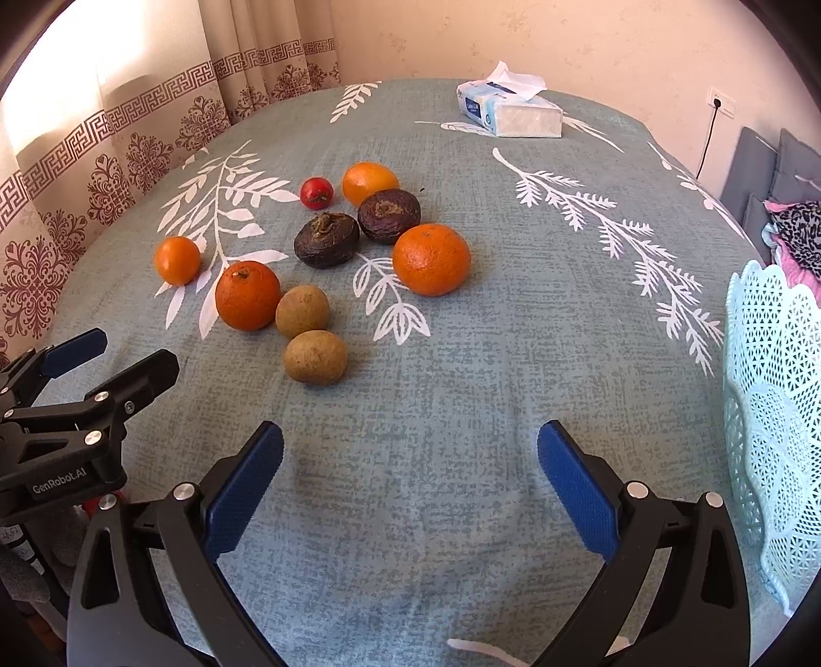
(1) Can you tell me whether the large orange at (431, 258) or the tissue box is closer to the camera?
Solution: large orange
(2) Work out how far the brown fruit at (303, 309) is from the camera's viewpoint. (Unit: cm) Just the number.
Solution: 14.2
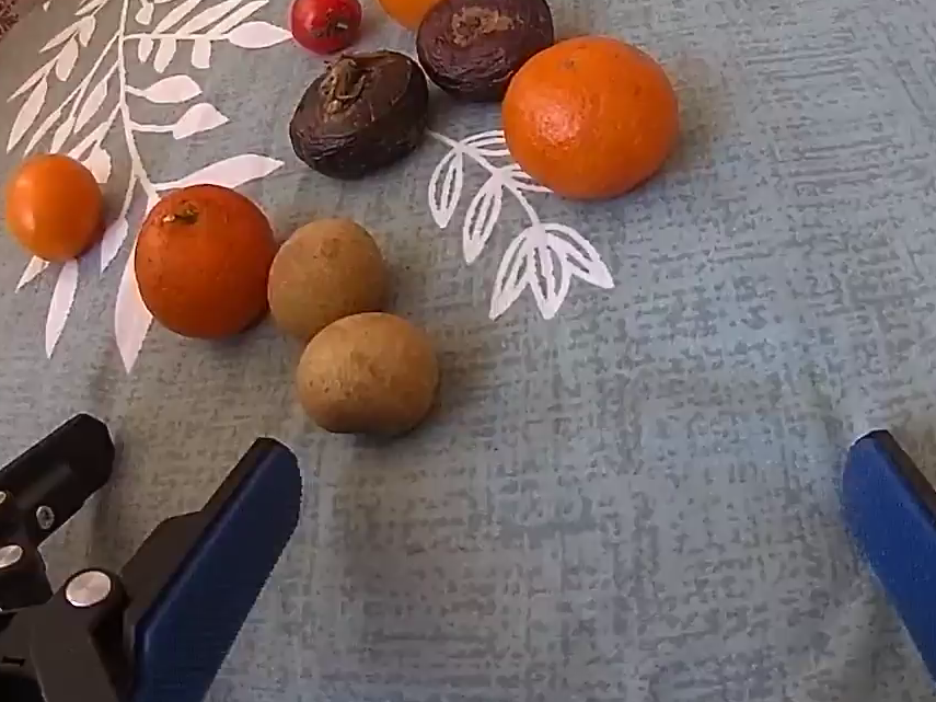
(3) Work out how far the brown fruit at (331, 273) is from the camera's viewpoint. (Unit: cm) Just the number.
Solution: 13.6
